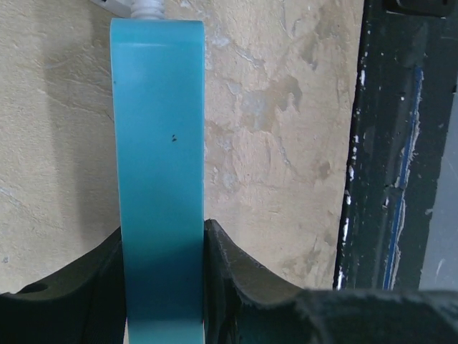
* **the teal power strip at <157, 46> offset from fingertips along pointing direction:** 1 centimetre
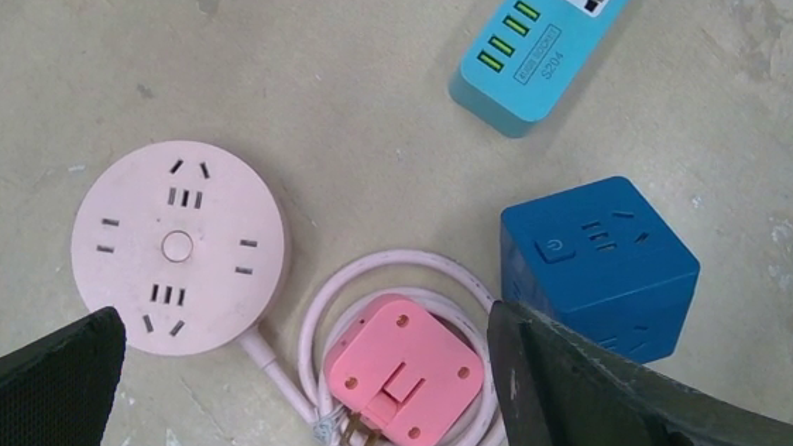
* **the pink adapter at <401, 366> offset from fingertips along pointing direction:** 5 centimetres
